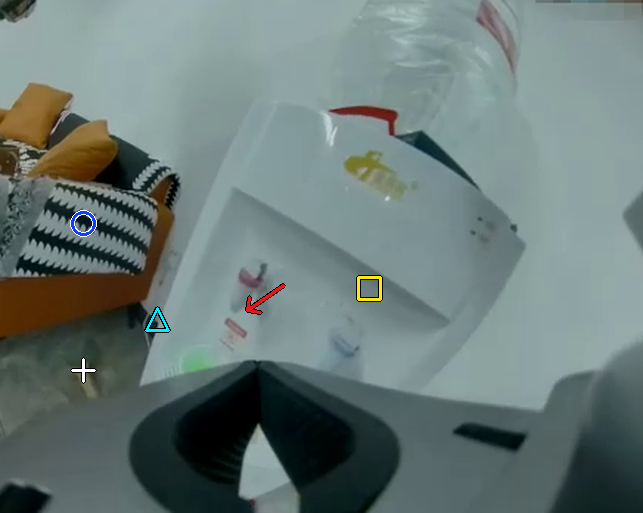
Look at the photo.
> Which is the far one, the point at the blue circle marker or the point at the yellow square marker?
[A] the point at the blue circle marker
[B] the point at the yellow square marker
[A] the point at the blue circle marker
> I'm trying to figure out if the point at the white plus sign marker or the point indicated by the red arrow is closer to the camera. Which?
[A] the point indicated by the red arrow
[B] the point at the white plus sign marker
[A] the point indicated by the red arrow
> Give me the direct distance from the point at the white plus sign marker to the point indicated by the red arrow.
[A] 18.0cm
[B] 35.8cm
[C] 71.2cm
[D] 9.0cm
[C] 71.2cm
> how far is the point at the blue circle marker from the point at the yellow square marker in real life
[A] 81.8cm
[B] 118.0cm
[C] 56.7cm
[C] 56.7cm
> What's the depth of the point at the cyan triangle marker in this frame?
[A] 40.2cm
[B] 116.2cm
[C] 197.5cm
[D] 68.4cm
[D] 68.4cm
